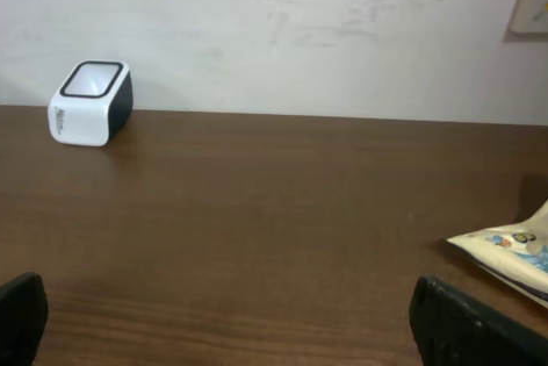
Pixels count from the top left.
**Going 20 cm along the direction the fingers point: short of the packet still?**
No

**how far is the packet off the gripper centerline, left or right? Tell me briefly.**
Maybe 25.2 cm right.

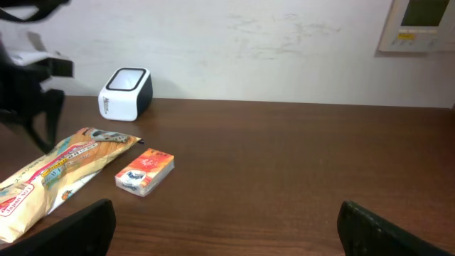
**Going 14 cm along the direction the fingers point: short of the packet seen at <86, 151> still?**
Yes

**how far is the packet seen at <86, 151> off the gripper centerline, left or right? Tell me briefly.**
Maybe 21.0 cm left.

